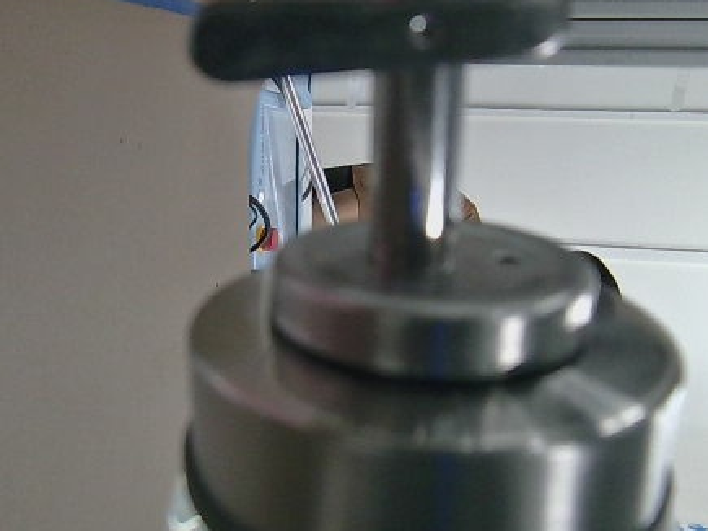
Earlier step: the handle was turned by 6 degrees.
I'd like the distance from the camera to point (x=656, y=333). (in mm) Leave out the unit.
182
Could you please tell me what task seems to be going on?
Possibly handling a metal object with a T-shaped handle
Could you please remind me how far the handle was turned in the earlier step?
6 degrees
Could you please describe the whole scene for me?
A shiny, round metal object with a stepped top and a T-shaped handle fills much of the view, slightly out of focus. Behind it there is a plain brownish surface on the left and white horizontal panels on the right. Between them are a blue and clear item, a thin metal rod and some brown material.
